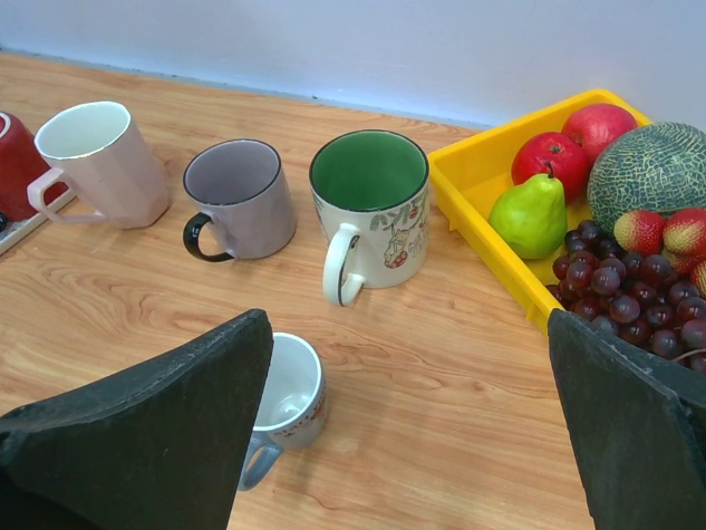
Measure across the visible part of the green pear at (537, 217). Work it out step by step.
True size ≈ 6.9 cm
Edge pixels: (511, 188), (560, 242)
Apparent size = √((560 − 511)² + (242 − 188)²) = 73 px
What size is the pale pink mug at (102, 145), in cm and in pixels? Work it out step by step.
True size ≈ 11.7 cm
Edge pixels: (96, 220), (107, 102)
Apparent size = √((107 − 96)² + (220 − 102)²) = 119 px
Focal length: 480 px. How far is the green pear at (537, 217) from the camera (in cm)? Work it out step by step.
Depth = focal length × true size / apparent size = 480 × 6.9 / 73 = 45.4 cm
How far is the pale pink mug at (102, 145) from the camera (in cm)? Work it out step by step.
Depth = focal length × true size / apparent size = 480 × 11.7 / 119 = 47.2 cm
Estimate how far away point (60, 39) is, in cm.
71.7
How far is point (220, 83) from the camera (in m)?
0.698
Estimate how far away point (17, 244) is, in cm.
50.3
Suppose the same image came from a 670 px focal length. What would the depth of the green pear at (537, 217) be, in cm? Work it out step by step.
Depth = focal length × true size / apparent size = 670 × 6.9 / 73 = 63.3 cm
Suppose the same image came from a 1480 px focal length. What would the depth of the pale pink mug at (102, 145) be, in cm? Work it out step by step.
Depth = focal length × true size / apparent size = 1480 × 11.7 / 119 = 145.5 cm
